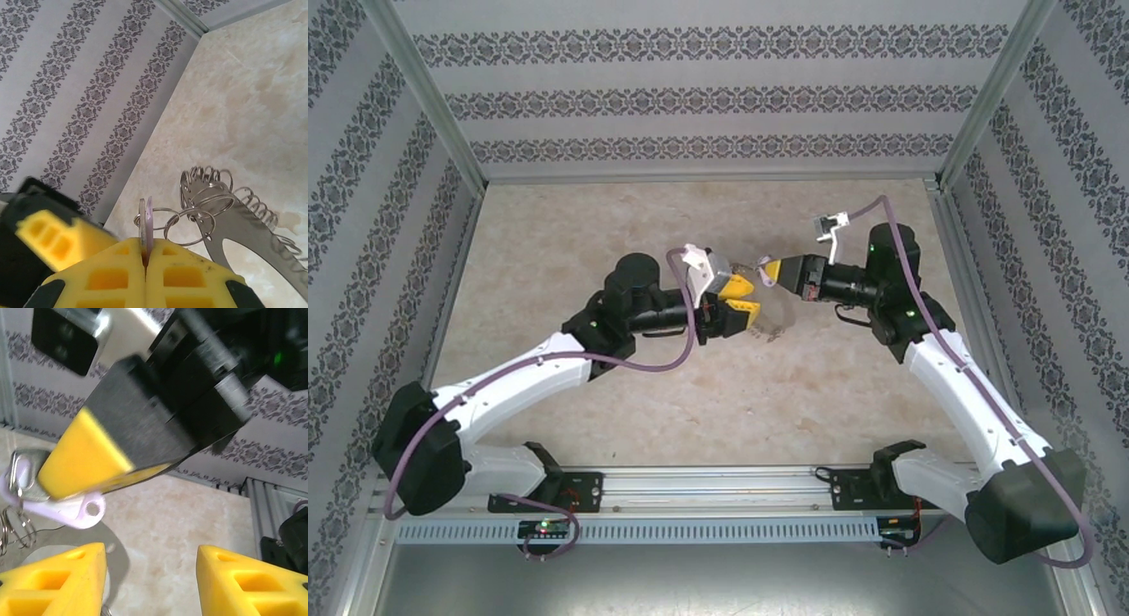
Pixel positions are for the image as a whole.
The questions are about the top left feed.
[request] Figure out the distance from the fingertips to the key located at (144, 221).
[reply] 1.7 cm
